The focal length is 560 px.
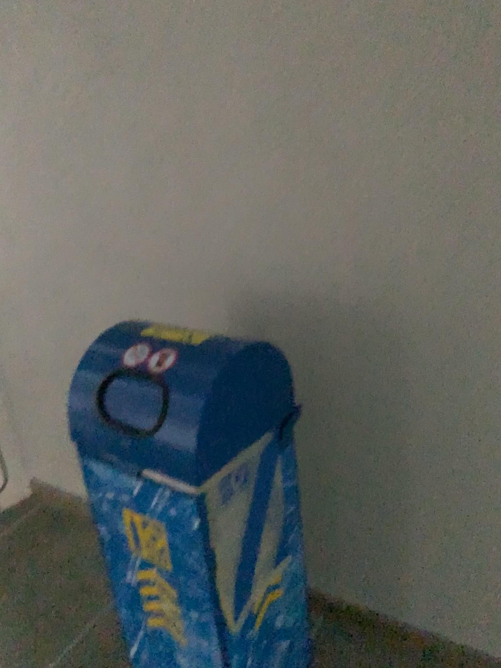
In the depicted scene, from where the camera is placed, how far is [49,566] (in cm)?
212

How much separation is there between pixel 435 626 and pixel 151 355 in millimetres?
1194

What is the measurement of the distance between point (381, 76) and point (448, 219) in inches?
13.1

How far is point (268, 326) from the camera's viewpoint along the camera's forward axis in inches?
61.7

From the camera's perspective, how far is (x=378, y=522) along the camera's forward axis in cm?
162

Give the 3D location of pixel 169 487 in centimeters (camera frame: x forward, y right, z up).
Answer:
(114, -16, -33)

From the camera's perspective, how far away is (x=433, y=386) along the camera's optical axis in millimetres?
1368

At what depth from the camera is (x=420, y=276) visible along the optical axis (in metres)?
1.29

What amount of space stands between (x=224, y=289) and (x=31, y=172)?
799 millimetres

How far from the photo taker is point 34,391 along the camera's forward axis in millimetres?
2342

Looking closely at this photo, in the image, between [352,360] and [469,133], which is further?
[352,360]

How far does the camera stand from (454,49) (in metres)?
1.09

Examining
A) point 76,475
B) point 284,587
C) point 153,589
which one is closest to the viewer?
point 153,589

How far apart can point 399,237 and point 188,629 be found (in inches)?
40.1

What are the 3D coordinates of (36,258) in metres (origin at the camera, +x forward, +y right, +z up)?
(2.00, -0.76, 0.24)

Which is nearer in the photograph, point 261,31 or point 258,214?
point 261,31

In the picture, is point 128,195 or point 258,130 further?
point 128,195

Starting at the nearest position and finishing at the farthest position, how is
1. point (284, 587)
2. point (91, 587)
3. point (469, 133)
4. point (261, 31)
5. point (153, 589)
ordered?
point (469, 133) < point (261, 31) < point (153, 589) < point (284, 587) < point (91, 587)

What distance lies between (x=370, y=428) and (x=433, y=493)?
23cm

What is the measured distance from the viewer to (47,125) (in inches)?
68.2

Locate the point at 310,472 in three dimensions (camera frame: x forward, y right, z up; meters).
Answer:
(1.65, 0.18, -0.43)

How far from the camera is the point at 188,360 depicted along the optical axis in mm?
1132

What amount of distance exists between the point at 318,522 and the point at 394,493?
28 cm
